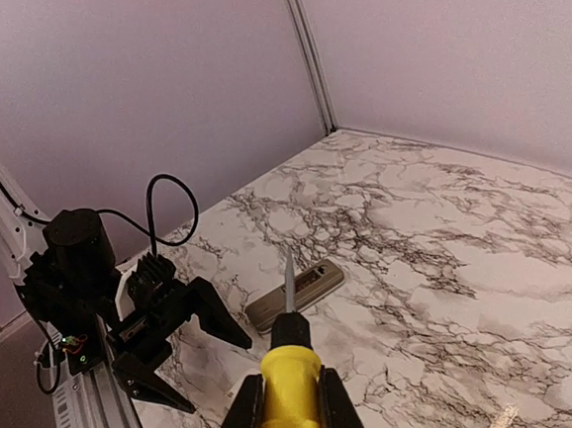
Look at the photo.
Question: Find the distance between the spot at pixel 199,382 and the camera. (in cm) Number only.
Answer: 36.3

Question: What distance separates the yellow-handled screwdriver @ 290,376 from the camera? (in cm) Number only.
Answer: 8.6

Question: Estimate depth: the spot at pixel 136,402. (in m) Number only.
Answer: 0.353

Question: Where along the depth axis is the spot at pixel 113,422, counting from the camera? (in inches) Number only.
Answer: 13.1

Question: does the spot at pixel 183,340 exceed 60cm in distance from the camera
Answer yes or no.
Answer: no

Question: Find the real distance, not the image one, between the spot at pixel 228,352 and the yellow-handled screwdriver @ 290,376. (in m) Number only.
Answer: 0.339

